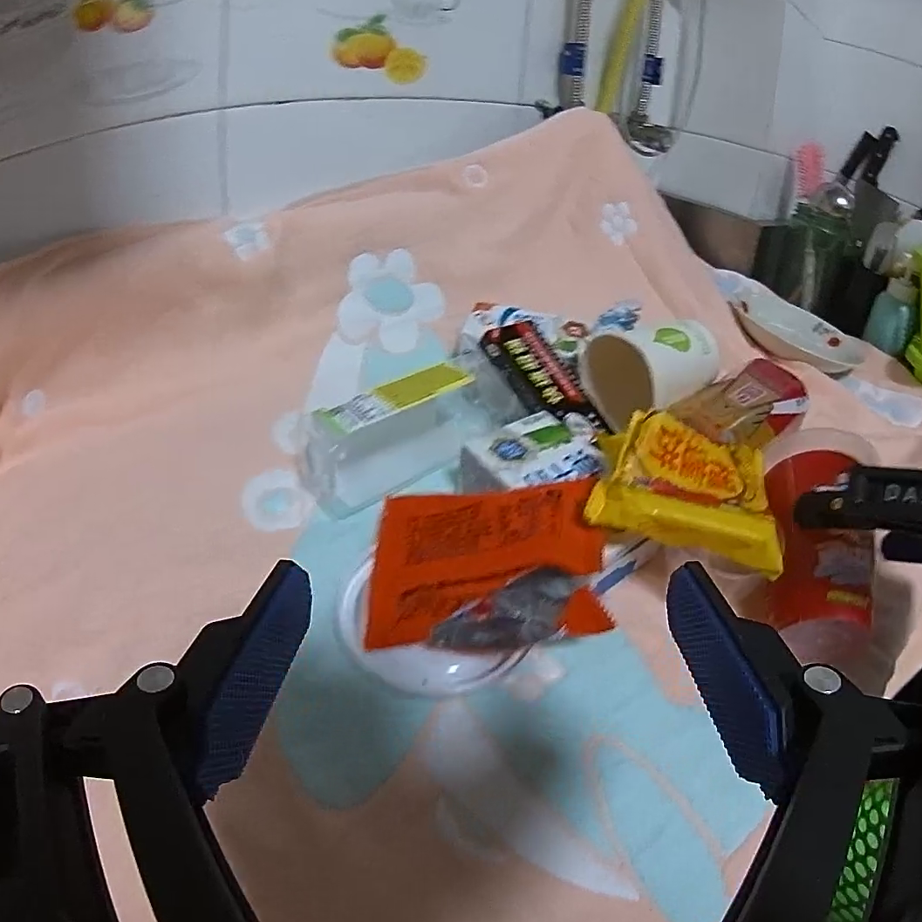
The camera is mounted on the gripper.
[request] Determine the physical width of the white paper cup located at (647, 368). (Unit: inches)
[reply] 2.0 in.
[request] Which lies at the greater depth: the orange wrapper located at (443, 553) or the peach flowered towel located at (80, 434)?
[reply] The peach flowered towel.
